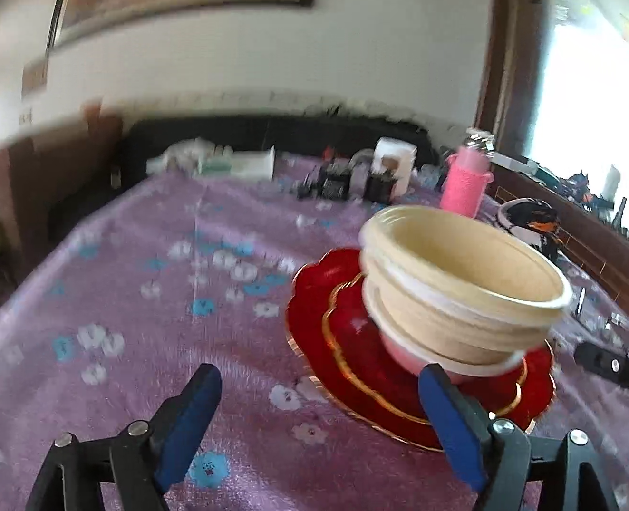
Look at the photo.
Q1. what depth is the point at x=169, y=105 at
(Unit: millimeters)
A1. 1503

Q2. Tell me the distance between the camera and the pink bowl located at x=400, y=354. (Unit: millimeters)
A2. 166

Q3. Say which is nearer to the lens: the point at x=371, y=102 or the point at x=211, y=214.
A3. point at x=211, y=214

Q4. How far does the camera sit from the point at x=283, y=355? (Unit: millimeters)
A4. 202

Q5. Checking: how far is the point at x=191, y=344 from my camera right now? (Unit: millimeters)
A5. 198

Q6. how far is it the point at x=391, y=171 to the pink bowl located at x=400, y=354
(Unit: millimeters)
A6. 423

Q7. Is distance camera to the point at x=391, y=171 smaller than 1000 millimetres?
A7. yes

